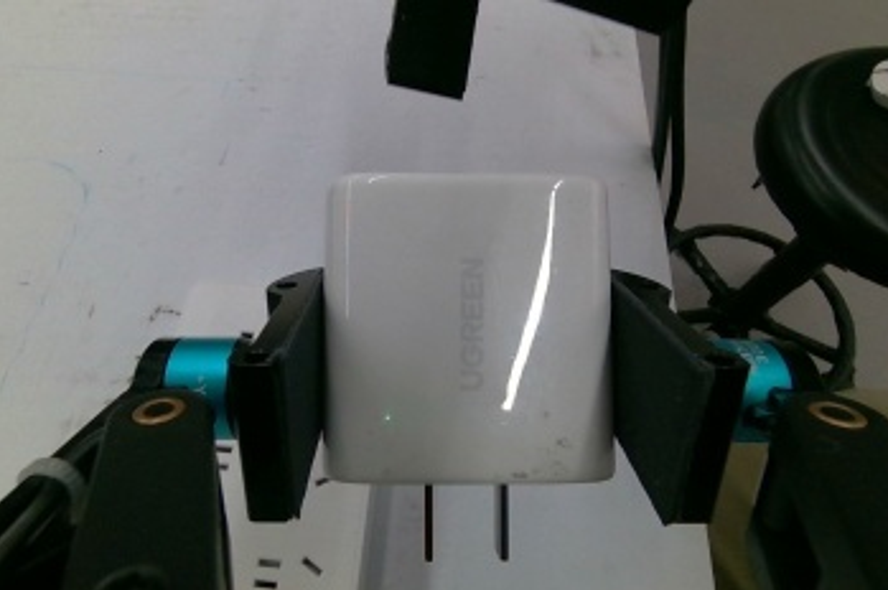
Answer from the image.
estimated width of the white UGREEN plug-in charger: 1.8 inches
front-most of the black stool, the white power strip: the white power strip
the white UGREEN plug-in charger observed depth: 3.3 inches
